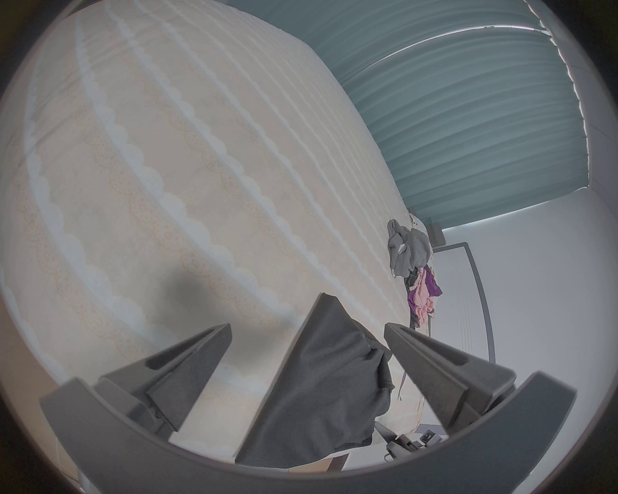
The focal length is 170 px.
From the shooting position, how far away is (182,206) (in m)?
0.111

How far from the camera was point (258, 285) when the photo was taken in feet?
0.495

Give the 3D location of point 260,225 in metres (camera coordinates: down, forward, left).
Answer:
(-0.022, 0.167, 0.050)

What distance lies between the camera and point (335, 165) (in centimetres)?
33.3

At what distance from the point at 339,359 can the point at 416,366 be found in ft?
0.508

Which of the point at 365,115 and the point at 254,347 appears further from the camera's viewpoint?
the point at 365,115

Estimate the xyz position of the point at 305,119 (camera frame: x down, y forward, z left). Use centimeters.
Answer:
(-26.2, 28.8, 0.7)

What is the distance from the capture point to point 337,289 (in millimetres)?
242

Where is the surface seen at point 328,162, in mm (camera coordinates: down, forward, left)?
(-172, 313, -40)

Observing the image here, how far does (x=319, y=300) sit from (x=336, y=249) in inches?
3.65

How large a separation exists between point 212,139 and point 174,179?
0.063 metres

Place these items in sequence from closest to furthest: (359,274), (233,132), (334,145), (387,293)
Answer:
(233,132)
(359,274)
(334,145)
(387,293)

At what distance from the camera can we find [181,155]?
0.371 ft

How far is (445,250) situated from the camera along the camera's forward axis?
1.257 metres

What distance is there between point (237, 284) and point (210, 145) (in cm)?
13.9

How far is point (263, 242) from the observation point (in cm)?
16.6

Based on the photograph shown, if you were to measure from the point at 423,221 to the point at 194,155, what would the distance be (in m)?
1.981

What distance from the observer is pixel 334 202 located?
11.54 inches

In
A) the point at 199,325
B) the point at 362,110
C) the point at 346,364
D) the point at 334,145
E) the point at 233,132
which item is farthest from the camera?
the point at 362,110

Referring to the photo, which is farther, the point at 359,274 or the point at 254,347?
the point at 359,274

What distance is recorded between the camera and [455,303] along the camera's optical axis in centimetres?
91.6

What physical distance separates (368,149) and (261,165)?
2.307 ft

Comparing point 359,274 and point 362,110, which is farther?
point 362,110
